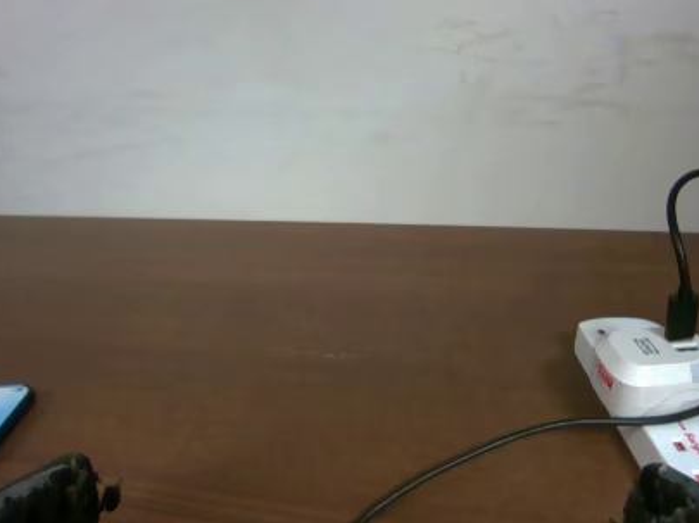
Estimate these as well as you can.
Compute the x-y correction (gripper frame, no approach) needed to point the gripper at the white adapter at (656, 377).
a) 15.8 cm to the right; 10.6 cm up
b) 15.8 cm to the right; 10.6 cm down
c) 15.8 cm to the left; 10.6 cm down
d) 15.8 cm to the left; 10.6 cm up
b) 15.8 cm to the right; 10.6 cm down
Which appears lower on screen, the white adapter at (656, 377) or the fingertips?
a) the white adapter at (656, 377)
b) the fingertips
b) the fingertips
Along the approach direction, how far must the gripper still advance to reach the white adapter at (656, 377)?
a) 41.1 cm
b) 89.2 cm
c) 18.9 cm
c) 18.9 cm
